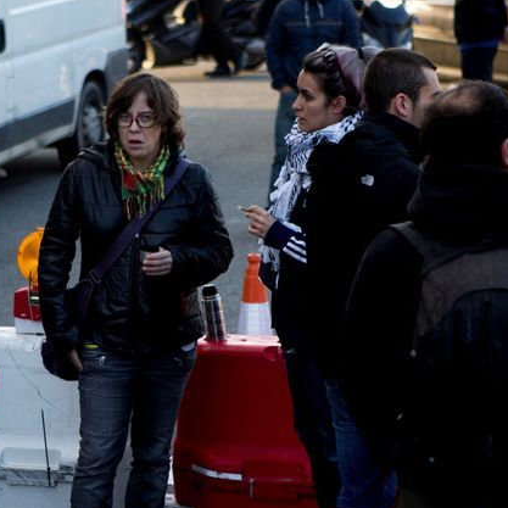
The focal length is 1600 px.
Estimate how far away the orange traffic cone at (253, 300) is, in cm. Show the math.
Edges: (255, 253), (255, 336)
True span: about 34.2 cm
Apparent span = 336 - 253 = 83 px
Depth = focal length * true span / apparent span = 1600 * 34.2 / 83 = 659.3 cm
